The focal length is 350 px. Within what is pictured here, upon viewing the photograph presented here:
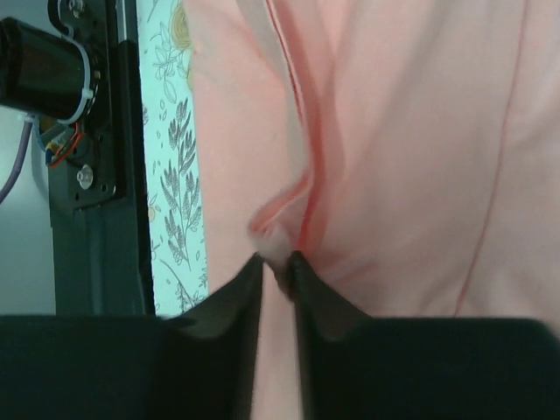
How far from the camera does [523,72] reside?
0.119 m

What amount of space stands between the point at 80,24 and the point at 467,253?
13.54 inches

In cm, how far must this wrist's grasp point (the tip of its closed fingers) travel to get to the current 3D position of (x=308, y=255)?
2.2

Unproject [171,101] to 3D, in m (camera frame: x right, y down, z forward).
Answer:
(-0.076, -0.078, 0.238)

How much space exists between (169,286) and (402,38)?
198 mm

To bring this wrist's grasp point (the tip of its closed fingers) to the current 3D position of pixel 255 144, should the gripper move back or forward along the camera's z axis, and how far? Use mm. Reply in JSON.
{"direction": "forward", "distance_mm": 47}

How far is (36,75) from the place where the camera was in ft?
0.773

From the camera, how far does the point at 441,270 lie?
0.441 ft

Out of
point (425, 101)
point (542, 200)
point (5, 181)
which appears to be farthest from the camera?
point (5, 181)

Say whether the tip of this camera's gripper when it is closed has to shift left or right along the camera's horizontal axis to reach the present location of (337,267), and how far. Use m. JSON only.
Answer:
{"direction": "right", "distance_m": 0.027}

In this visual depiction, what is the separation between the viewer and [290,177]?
17.8cm

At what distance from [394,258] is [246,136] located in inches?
4.25

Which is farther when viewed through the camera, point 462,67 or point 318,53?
point 318,53

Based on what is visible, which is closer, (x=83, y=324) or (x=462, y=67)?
(x=83, y=324)

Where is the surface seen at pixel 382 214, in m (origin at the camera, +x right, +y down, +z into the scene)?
(0.044, 0.000, 0.146)

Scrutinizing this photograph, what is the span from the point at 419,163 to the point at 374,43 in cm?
5.7

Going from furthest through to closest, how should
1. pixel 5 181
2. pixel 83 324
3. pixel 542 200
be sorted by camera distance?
pixel 5 181 → pixel 542 200 → pixel 83 324

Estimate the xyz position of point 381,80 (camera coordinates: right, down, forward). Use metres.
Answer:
(0.043, -0.057, 0.147)

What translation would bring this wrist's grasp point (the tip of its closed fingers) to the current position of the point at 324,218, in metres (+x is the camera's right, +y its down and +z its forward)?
(0.022, -0.017, 0.014)

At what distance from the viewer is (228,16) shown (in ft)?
0.656

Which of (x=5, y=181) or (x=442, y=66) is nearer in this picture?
(x=442, y=66)

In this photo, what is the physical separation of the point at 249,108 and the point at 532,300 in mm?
159

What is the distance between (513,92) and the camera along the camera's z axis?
0.121 meters

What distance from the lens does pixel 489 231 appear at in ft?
0.413

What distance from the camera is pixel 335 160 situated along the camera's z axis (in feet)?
0.530

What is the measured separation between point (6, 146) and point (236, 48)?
1.070 ft

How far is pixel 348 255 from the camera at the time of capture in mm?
154
